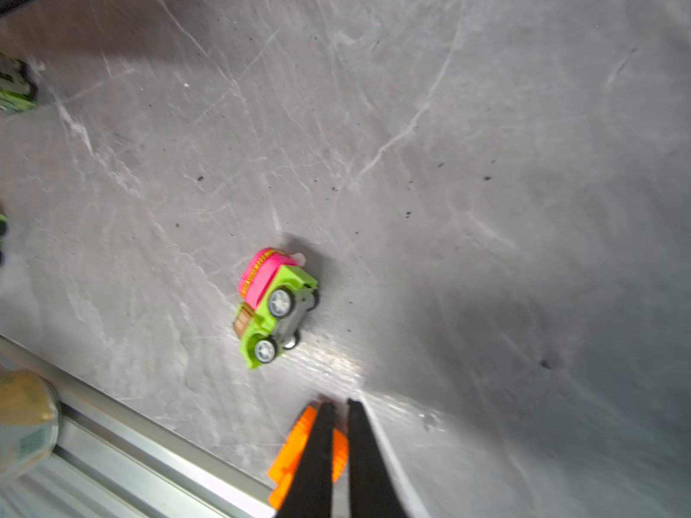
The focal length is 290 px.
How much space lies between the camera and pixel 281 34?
16.3 centimetres

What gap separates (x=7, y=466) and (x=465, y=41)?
1.154ft

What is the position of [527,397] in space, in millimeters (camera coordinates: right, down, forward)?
(83, 59, 136)

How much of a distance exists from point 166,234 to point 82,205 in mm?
77

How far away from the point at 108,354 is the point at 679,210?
320 millimetres

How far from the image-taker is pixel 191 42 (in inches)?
7.02

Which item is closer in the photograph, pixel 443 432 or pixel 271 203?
pixel 443 432

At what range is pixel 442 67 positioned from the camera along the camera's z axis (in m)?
0.143

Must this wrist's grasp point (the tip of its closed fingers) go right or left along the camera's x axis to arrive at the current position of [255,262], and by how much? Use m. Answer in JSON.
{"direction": "left", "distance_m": 0.041}

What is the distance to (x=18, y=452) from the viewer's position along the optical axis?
0.184 meters

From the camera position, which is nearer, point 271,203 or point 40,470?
point 271,203

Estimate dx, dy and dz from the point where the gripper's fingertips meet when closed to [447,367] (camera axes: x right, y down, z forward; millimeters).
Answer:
(52, 2, 49)

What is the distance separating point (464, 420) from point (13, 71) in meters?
0.373

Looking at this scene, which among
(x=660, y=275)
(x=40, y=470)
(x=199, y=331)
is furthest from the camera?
(x=40, y=470)

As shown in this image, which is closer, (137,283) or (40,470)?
(137,283)

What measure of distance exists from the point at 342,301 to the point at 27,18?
12.60 inches

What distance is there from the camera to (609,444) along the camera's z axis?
12.9 cm

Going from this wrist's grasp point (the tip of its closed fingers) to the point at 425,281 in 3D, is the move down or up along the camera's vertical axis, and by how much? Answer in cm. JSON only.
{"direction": "up", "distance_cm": 3.7}

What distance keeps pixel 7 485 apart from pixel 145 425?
0.150 m

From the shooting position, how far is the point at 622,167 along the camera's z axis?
0.413ft

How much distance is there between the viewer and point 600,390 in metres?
0.129

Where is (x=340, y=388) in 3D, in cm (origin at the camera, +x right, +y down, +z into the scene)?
(-0.3, 6.5, 15.8)

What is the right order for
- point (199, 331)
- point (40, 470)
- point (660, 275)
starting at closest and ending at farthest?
point (660, 275)
point (199, 331)
point (40, 470)

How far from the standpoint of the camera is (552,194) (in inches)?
5.21

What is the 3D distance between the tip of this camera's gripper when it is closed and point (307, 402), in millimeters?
74

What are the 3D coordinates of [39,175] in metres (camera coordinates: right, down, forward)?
(-0.232, -0.059, 0.213)

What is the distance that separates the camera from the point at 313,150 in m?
0.160
